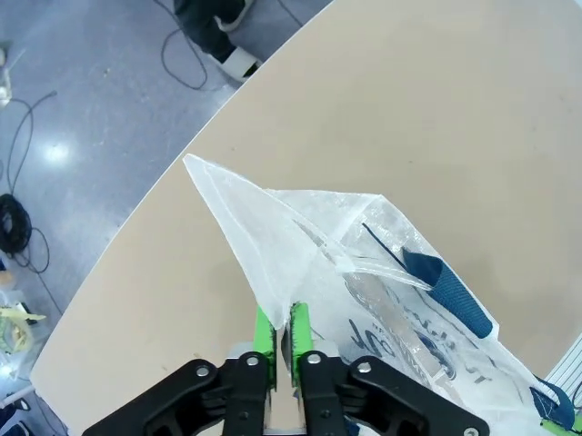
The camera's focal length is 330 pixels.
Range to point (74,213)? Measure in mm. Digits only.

1372

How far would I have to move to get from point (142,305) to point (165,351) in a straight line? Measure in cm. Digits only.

6.9

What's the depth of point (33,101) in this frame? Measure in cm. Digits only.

137.9

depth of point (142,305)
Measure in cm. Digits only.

39.7

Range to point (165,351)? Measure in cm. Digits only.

39.6

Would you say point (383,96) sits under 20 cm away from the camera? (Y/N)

N.

